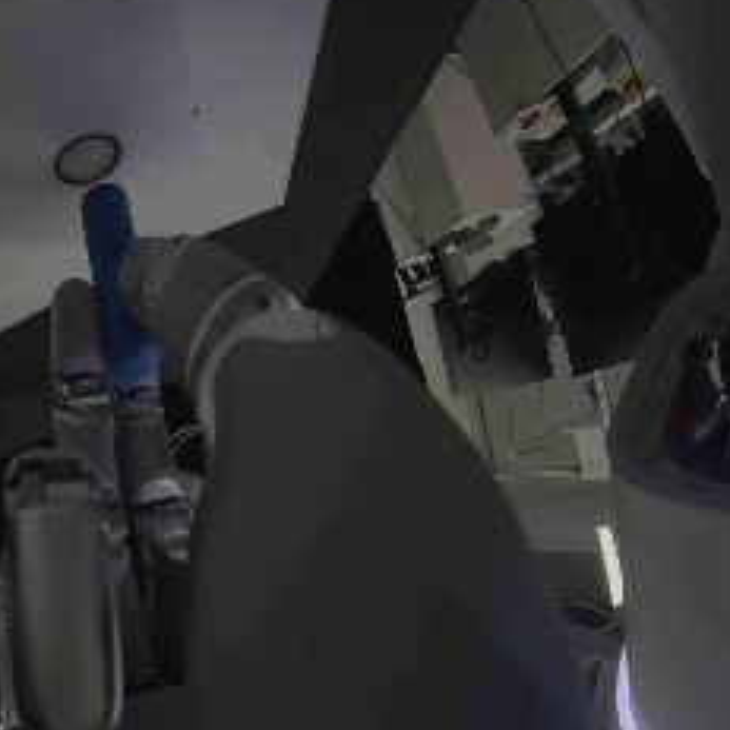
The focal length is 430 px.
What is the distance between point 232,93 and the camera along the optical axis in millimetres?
133

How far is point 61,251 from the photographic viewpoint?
5.80 inches

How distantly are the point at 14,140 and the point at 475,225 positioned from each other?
1.522 metres

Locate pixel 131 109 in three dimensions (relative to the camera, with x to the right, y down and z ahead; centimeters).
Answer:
(-6.5, -6.5, 10.8)

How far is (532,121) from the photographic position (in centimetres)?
97.1

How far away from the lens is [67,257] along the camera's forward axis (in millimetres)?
154

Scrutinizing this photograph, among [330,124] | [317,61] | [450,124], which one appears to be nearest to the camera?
[317,61]

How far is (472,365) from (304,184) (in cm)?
139.0

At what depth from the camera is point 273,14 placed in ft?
0.367

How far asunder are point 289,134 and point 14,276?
0.428 ft

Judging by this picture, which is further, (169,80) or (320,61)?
(320,61)

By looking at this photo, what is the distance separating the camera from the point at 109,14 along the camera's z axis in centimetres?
7.7

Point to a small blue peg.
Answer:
[115,263]

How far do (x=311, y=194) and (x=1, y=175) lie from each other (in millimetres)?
175

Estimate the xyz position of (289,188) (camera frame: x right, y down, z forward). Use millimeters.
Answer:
(-38, -77, 223)

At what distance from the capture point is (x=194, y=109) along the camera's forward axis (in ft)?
0.421

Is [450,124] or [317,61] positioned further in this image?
[450,124]

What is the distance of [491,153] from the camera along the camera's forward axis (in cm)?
142.2
